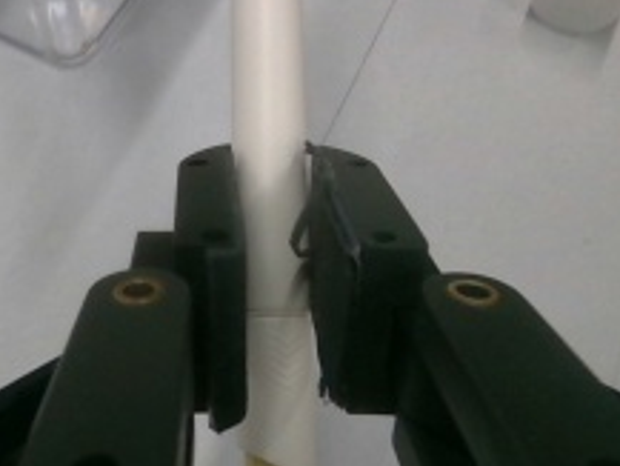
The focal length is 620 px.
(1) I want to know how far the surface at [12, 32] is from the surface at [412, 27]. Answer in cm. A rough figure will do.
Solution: 12
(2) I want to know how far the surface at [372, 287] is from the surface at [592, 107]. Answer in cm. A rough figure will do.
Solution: 14
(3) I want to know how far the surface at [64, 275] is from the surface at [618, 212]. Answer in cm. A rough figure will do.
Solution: 15
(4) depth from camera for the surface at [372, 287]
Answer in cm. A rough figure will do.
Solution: 8
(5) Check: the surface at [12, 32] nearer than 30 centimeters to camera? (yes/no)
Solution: Yes.
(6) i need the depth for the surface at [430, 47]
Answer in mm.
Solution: 199
